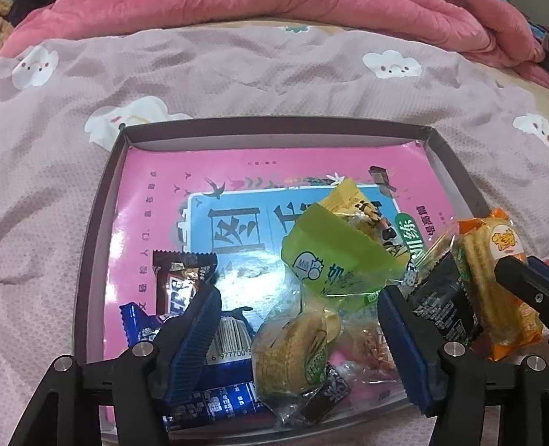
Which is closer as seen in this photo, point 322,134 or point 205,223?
point 205,223

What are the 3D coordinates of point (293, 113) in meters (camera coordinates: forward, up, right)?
(0.287, 0.112, 0.019)

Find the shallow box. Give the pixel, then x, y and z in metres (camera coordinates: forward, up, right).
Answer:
(443,162), at (0.255, 0.059, 0.166)

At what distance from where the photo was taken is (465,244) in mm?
170

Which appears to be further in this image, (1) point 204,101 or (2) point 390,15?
(2) point 390,15

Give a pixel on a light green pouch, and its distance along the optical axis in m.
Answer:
(332, 259), 0.147 m

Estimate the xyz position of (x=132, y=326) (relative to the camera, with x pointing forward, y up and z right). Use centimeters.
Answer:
(12.8, -5.1, -7.1)

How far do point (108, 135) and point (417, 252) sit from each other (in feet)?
0.950

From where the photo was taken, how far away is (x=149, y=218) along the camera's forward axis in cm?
20.3

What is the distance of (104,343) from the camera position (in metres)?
0.147

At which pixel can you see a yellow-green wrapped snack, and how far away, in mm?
[294,345], 109 mm

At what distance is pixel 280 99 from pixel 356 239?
20.8cm

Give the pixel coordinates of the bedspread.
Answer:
[44,182]

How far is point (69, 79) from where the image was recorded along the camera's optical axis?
29.7 centimetres

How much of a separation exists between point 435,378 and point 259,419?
0.091 metres

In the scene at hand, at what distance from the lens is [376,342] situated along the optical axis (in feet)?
0.448

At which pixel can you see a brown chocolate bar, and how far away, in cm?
[181,283], 16.1 cm

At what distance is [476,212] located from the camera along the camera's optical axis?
0.217m

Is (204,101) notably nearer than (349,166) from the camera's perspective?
No

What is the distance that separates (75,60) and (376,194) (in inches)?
17.11

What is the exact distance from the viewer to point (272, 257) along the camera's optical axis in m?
0.196

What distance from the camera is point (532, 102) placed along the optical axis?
0.366m

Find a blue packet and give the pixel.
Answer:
(212, 403)
